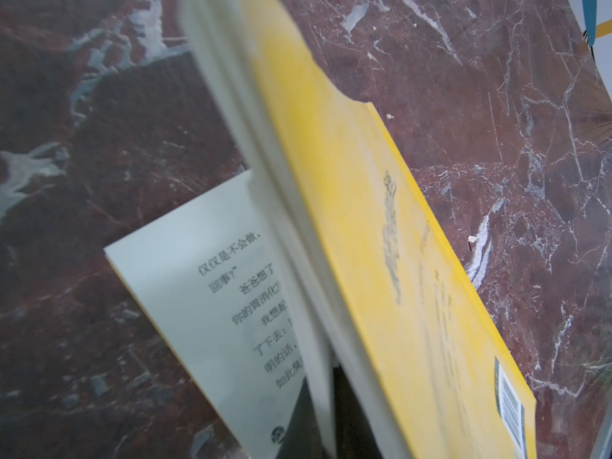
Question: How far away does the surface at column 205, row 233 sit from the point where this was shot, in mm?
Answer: Estimated at 118 mm.

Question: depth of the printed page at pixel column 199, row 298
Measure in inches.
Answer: That's 4.5 in.

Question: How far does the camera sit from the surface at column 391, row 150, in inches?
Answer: It's roughly 6.4 in from the lens.

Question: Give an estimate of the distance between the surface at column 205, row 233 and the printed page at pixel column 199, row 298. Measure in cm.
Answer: 2.6 cm or so.

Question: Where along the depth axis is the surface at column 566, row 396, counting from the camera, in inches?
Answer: Depth: 7.5 in.

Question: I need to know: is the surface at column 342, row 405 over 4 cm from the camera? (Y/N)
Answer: Y.

